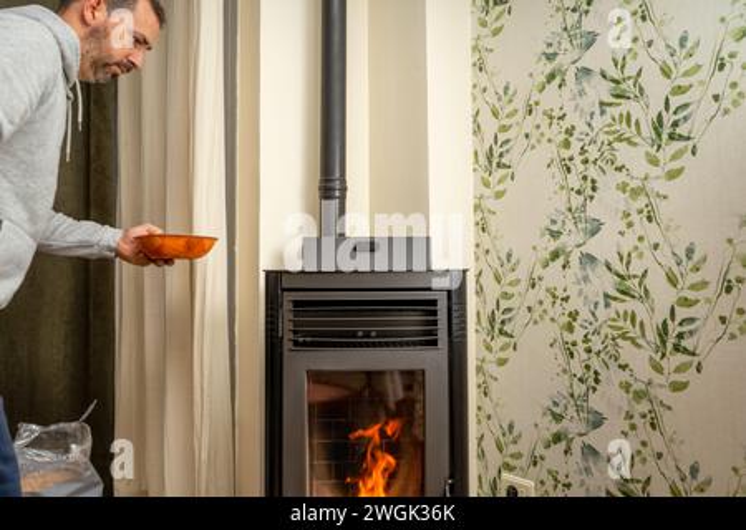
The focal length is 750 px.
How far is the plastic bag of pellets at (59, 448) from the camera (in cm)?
227.9
